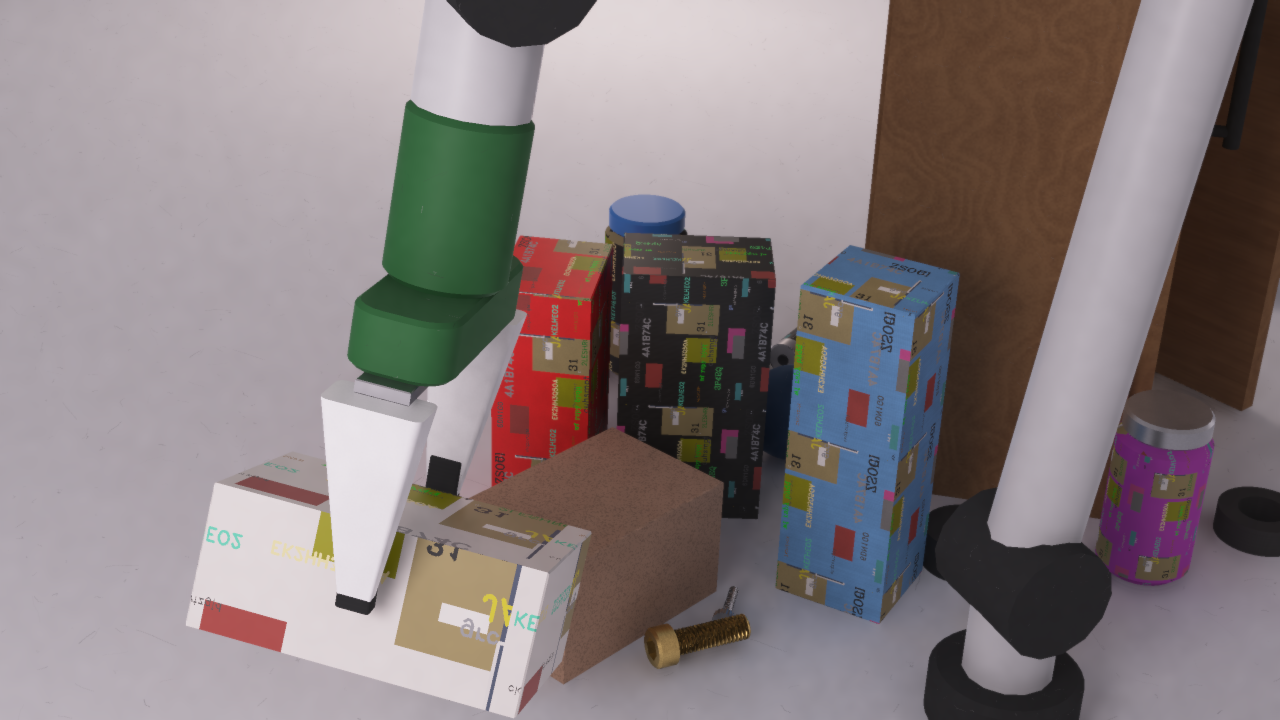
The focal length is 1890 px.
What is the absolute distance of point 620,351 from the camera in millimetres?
1203

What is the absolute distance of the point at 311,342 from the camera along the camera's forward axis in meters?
1.464

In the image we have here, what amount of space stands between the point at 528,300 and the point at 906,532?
0.274 m

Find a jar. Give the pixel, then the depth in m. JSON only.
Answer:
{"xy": [1156, 487], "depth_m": 1.169}

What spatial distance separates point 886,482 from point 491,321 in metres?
0.374

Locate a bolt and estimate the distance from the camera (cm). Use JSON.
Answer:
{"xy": [692, 639], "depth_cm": 111.1}

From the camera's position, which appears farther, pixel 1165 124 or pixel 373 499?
pixel 1165 124

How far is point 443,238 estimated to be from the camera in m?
0.780

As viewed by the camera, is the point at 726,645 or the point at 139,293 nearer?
the point at 726,645

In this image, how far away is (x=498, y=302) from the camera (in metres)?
0.823

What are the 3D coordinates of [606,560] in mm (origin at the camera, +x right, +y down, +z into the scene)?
(-19, 115, 1084)

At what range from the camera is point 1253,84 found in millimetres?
1328

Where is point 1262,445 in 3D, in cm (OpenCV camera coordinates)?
(45.3, 6.2, 137.5)

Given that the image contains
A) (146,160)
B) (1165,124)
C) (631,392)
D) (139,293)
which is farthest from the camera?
(146,160)

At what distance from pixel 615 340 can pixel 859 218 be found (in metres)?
0.392

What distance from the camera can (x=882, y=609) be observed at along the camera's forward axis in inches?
45.54

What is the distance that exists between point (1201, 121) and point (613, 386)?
600mm

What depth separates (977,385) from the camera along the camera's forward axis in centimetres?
125.3

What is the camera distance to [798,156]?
6.066ft
